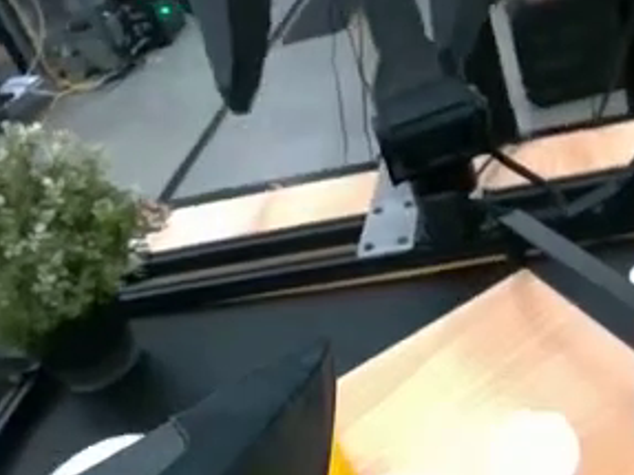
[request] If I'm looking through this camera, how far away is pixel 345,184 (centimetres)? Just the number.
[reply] 76.3
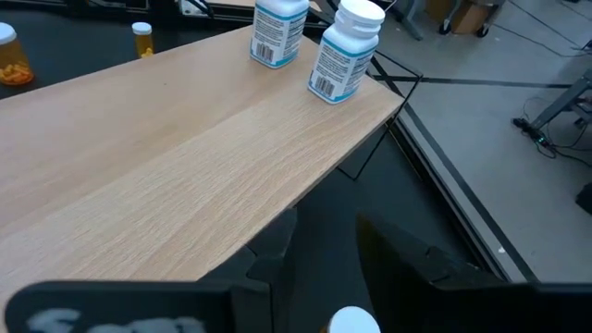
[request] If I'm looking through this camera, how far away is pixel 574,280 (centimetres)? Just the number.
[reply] 147.7
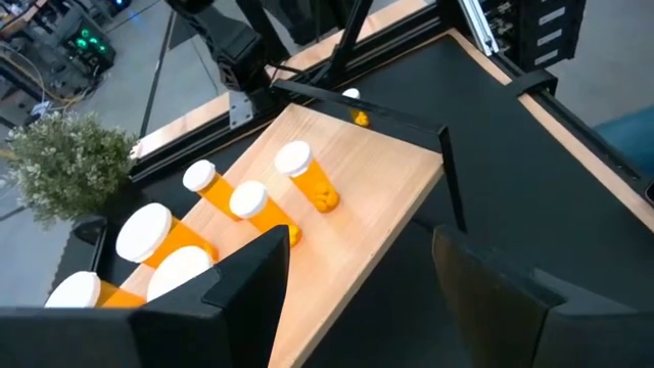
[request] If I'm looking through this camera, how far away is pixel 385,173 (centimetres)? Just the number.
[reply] 26.1
